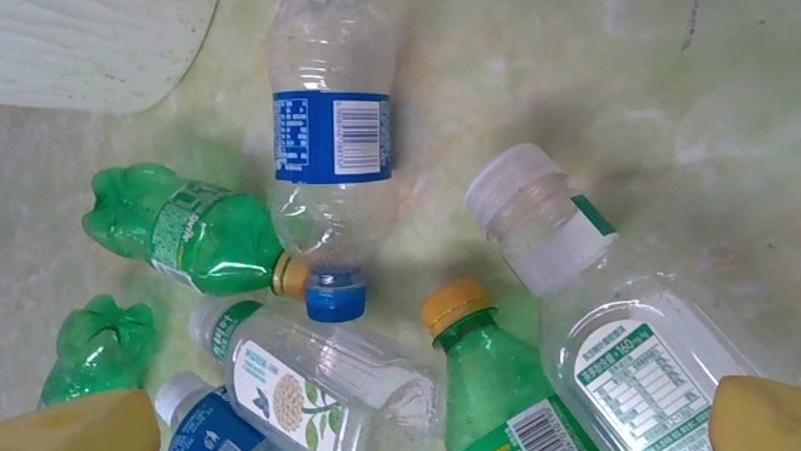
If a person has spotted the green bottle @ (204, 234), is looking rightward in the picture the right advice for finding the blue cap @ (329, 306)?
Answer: yes
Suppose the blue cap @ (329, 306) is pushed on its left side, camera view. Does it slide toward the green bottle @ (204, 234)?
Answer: no
